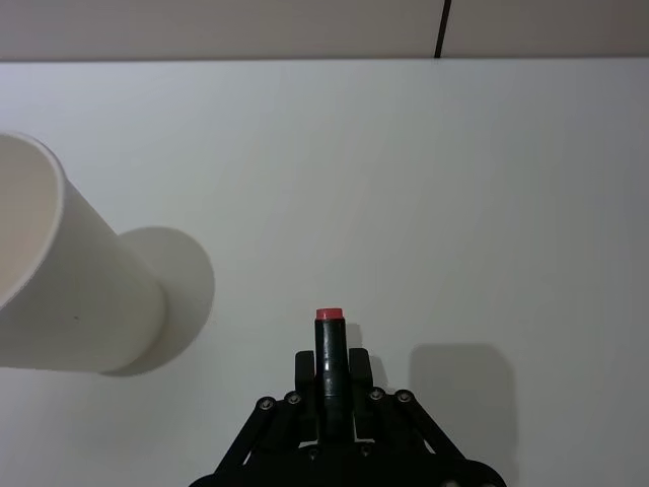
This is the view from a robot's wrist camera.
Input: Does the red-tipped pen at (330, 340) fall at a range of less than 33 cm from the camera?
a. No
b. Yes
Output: b. Yes
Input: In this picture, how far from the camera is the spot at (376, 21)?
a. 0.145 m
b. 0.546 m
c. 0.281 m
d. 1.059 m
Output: c. 0.281 m
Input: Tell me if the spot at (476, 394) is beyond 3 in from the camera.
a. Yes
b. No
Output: a. Yes
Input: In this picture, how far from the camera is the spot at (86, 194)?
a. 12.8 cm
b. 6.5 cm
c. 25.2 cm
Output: c. 25.2 cm
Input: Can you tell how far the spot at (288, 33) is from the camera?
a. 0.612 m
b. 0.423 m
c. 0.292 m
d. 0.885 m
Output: c. 0.292 m
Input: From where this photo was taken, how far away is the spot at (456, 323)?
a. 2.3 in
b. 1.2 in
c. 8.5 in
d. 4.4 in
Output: c. 8.5 in
